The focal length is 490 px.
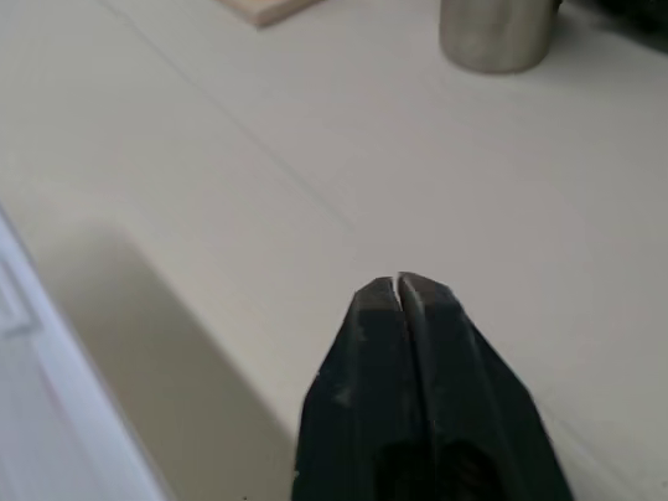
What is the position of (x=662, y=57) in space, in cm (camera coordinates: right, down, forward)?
(22.0, -12.9, 31.4)

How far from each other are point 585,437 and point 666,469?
0.091 ft

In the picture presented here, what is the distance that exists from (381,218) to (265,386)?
102 millimetres

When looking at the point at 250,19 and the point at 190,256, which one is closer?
the point at 190,256

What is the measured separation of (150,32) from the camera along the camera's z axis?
1.261 feet

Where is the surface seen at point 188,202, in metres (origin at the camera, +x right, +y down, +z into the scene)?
(-0.079, -0.026, 0.268)

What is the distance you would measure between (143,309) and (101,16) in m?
0.31

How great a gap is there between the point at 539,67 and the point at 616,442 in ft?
0.79

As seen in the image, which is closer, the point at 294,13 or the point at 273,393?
the point at 273,393

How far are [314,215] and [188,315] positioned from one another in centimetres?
8.0

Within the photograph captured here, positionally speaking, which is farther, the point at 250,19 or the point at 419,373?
the point at 250,19

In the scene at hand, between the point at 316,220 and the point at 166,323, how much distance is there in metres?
0.09

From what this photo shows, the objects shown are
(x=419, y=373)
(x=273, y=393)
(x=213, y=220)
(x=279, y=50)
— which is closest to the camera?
(x=419, y=373)

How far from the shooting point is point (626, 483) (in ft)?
0.55

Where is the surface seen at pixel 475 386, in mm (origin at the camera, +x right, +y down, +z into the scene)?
(19, 18, 64)

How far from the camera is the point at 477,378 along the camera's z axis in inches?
2.56

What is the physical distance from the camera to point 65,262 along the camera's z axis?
24.1cm

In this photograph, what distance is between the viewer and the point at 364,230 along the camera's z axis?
247 millimetres

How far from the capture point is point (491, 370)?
0.223ft

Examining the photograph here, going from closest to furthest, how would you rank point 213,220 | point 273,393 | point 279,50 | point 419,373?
point 419,373 < point 273,393 < point 213,220 < point 279,50

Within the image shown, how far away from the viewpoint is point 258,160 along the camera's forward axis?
0.28 metres

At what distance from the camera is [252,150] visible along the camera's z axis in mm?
291

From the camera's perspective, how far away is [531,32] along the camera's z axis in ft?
0.95
